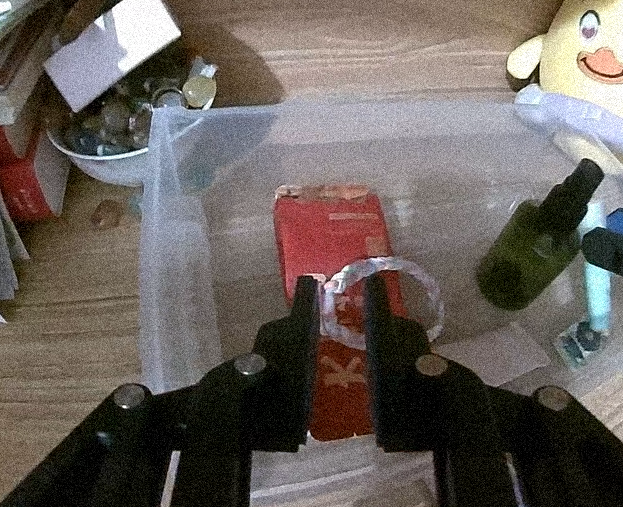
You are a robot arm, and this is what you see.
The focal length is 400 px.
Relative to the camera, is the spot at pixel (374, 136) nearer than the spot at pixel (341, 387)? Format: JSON {"estimate": false}
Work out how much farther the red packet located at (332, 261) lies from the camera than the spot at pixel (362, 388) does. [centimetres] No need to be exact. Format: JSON {"estimate_cm": 3}
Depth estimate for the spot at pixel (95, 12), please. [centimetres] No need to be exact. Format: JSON {"estimate_cm": 14}
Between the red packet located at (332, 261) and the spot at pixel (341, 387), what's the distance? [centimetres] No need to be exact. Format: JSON {"estimate_cm": 6}
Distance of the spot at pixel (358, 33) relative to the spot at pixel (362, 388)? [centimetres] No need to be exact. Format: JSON {"estimate_cm": 25}
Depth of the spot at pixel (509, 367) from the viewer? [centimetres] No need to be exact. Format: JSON {"estimate_cm": 18}
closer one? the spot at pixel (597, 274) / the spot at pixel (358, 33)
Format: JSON {"estimate": "spot at pixel (597, 274)"}
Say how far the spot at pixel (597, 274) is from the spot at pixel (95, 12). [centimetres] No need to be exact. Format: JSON {"estimate_cm": 29}
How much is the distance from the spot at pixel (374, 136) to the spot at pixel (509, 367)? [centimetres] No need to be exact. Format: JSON {"estimate_cm": 14}
